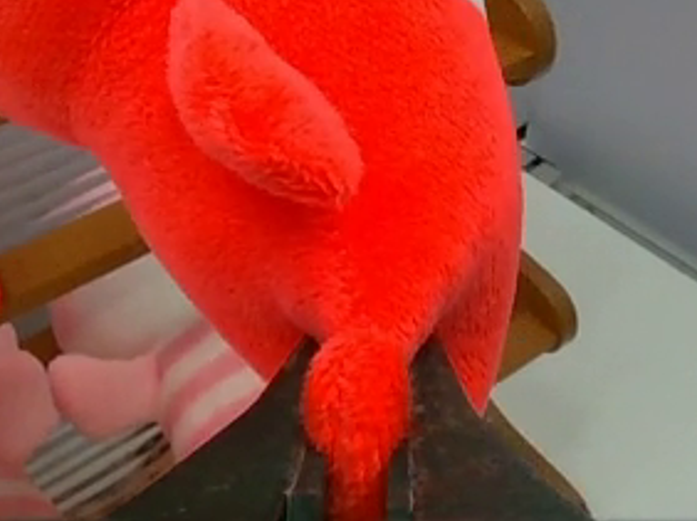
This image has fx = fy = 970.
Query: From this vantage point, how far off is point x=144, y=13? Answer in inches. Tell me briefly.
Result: From where the picture was taken, point x=144, y=13 is about 6 in away.
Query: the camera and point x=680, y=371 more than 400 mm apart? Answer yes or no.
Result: yes
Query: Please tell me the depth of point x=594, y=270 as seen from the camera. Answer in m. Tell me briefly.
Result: Along the camera's viewing axis, point x=594, y=270 is 0.68 m out.
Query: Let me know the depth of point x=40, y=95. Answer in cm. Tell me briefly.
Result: Point x=40, y=95 sits 17 cm from the camera.
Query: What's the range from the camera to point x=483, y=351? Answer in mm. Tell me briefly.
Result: Measured from the camera, point x=483, y=351 is 149 mm away.
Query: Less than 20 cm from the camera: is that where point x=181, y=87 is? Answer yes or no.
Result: yes
